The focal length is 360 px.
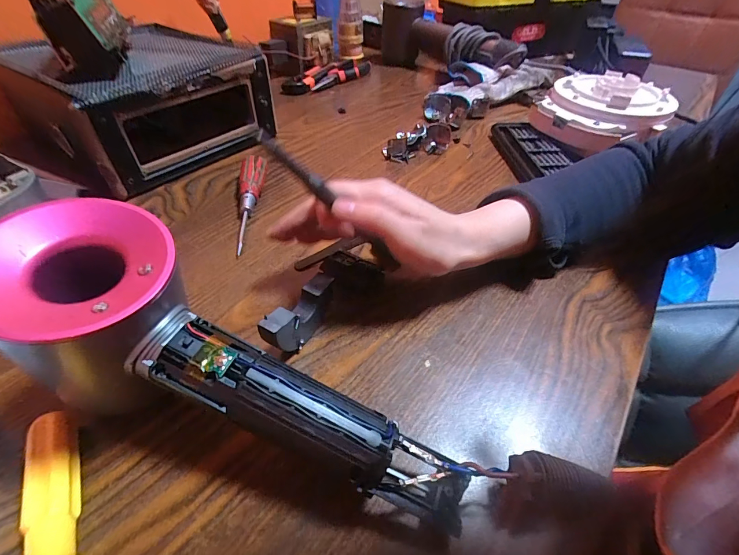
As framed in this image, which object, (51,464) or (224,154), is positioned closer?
(51,464)

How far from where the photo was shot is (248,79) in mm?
409

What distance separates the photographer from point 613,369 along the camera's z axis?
24.1 cm

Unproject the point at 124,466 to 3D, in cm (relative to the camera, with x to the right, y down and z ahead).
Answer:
(-13.0, 10.0, 19.2)

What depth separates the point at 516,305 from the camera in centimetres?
28.0

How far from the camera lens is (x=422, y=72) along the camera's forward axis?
68.7cm

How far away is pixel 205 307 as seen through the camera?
0.885 ft

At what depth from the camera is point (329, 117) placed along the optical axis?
1.742 ft

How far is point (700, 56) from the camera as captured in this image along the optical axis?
40.43 inches

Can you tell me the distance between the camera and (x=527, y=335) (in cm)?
25.9

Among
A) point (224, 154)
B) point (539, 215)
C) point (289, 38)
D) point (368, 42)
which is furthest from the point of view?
point (368, 42)

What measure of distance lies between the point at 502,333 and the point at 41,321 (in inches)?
9.97

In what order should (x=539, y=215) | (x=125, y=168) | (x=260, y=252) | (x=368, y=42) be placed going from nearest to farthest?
(x=539, y=215)
(x=260, y=252)
(x=125, y=168)
(x=368, y=42)

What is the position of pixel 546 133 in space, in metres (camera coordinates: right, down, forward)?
(0.222, -0.181, 0.455)

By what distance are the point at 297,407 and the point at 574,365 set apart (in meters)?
0.19

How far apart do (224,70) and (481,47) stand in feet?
1.37

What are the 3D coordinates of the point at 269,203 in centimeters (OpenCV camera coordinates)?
(-10.1, -7.6, 36.9)

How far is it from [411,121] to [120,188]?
0.38 meters

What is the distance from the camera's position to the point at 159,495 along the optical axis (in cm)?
18.3

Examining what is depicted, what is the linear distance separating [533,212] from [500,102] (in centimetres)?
37.8

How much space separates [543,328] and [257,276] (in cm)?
22.3

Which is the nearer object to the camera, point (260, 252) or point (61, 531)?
point (61, 531)
